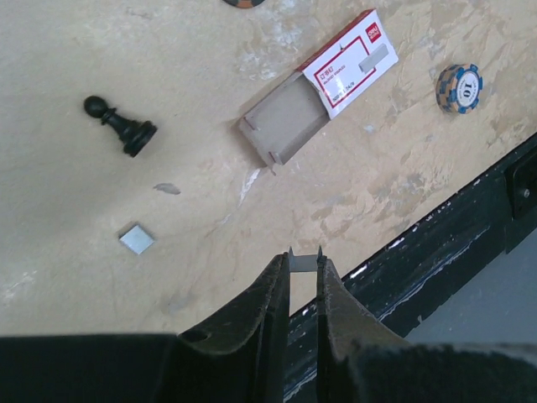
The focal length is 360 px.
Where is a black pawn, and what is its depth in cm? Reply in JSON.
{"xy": [135, 132], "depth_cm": 17.9}
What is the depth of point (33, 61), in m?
0.161
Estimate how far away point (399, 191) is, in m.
0.314
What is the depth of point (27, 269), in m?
0.184
